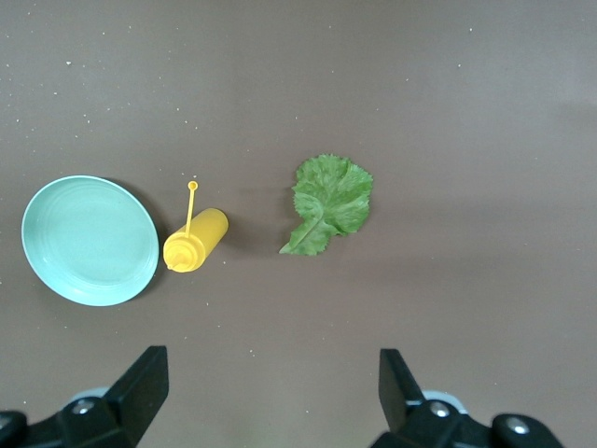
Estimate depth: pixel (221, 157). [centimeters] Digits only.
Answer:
51.8
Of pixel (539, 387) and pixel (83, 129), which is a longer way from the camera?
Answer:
pixel (539, 387)
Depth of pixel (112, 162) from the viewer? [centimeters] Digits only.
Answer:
51.9
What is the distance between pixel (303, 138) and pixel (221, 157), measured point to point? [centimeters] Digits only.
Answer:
12.1
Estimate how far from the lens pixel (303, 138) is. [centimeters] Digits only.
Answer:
51.3
